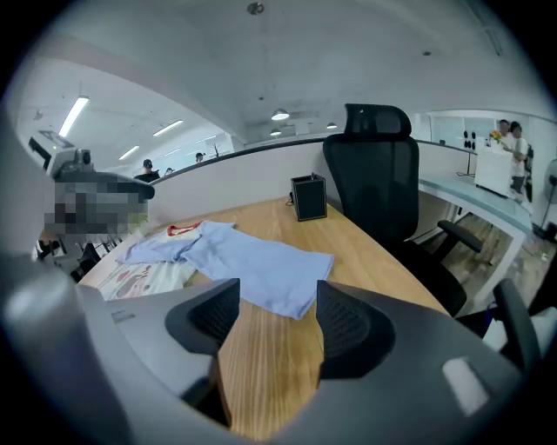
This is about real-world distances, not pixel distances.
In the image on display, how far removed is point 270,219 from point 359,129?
20.90 inches

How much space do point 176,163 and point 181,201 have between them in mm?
5776

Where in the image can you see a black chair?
(376,175)

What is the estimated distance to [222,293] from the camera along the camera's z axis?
0.066 meters

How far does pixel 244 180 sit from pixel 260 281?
507 millimetres

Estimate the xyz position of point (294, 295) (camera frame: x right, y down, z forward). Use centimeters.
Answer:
(2.5, 11.8, 17.8)

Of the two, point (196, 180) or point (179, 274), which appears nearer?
point (179, 274)

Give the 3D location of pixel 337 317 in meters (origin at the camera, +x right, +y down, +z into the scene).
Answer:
(0.036, 0.061, 0.064)

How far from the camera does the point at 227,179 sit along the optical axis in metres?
0.600

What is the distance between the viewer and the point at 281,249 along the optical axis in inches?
11.23

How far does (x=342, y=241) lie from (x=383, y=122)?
23.21 inches

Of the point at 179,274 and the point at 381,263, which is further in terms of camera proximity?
the point at 179,274

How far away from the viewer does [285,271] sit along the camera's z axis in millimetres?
227

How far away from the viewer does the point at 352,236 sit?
0.279m

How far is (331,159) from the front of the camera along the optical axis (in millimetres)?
511

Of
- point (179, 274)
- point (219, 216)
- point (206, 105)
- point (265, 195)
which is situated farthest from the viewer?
point (206, 105)

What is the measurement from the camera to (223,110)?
2.785 meters

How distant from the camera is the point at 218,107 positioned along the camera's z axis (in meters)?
2.486
